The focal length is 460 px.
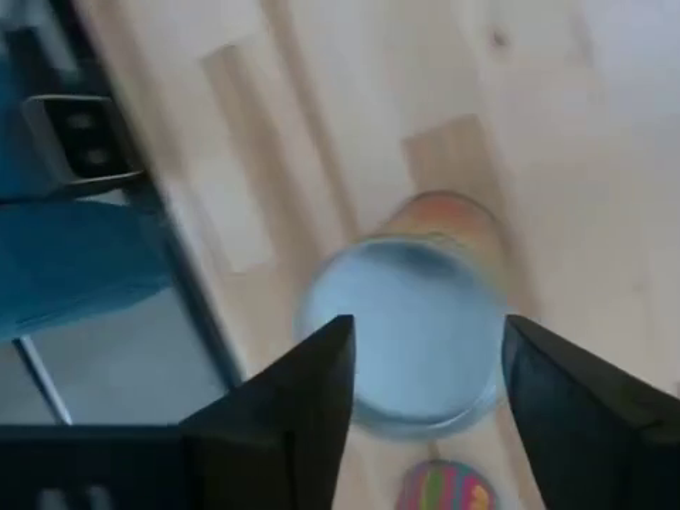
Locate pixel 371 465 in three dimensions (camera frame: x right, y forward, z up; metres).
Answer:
(0.020, 0.283, -0.130)

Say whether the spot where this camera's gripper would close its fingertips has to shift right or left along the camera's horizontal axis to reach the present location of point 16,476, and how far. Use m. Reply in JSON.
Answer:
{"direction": "left", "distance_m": 0.047}

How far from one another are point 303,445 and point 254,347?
0.763ft

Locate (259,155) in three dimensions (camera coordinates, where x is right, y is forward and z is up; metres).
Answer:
(-0.042, 0.253, 0.053)

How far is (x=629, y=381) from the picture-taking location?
0.224 feet

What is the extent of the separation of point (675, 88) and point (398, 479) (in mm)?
252

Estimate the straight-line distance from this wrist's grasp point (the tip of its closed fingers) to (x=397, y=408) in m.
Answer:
0.043

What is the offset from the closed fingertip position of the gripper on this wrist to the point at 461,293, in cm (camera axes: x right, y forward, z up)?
(1.1, 1.7, 0.8)

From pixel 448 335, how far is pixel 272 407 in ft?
0.241

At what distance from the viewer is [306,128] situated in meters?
0.239

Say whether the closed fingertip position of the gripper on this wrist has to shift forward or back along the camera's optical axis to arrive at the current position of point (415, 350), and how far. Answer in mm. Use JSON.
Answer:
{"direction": "forward", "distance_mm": 26}

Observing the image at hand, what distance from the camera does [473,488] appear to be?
0.256m

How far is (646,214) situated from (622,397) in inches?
6.37

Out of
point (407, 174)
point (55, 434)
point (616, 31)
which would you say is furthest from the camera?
point (407, 174)

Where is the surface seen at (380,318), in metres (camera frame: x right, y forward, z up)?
(0.012, 0.134, -0.018)

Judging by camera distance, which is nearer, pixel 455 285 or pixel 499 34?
pixel 455 285

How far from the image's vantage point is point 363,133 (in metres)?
0.228

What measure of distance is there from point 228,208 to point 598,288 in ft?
0.654

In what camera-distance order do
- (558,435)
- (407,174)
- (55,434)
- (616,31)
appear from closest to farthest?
1. (55,434)
2. (558,435)
3. (616,31)
4. (407,174)

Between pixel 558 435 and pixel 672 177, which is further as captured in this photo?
pixel 672 177

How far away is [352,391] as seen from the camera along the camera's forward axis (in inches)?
3.83

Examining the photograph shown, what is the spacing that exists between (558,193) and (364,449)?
0.189m

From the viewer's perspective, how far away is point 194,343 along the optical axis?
1.037ft

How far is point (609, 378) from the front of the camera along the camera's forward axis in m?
0.069

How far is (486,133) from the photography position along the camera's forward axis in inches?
8.11

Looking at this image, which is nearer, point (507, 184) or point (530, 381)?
point (530, 381)

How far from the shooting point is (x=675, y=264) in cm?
18.9
